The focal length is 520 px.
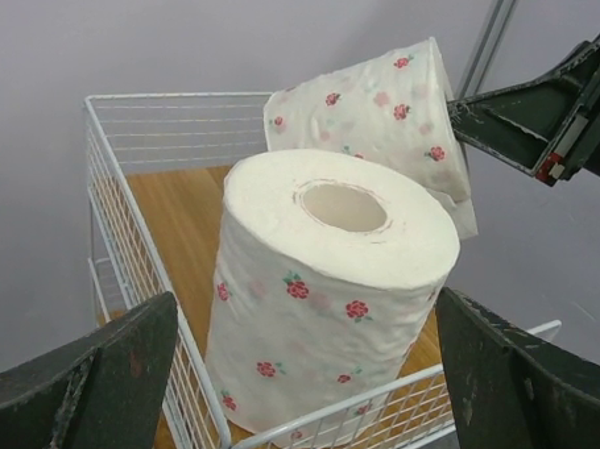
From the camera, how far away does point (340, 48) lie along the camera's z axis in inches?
28.23

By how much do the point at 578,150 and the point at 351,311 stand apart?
21.5cm

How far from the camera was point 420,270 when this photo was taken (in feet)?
0.688

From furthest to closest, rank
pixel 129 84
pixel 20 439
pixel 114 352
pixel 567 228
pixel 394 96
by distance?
pixel 567 228
pixel 129 84
pixel 394 96
pixel 114 352
pixel 20 439

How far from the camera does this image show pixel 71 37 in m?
0.519

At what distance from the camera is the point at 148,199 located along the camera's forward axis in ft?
1.346

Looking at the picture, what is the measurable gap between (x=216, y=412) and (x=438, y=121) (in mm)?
201

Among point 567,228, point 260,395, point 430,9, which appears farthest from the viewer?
point 567,228

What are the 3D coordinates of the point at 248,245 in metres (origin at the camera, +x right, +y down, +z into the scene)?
(-0.021, 0.009, 0.210)

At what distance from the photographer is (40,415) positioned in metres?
0.078

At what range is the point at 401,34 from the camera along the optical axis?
2.510 ft

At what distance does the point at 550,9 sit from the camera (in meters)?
0.787

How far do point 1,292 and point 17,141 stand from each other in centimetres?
20.6

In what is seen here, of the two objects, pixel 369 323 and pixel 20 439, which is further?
pixel 369 323

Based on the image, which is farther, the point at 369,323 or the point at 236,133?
the point at 236,133

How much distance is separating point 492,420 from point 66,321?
728mm

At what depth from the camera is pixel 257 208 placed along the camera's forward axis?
0.221 meters

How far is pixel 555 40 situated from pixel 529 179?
22.3cm

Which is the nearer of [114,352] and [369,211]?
[114,352]

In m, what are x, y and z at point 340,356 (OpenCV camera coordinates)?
(0.018, 0.057, 0.221)

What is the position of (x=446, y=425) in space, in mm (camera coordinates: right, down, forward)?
(87, 120, 300)

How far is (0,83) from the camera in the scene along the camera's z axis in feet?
1.658

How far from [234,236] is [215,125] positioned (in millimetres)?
479
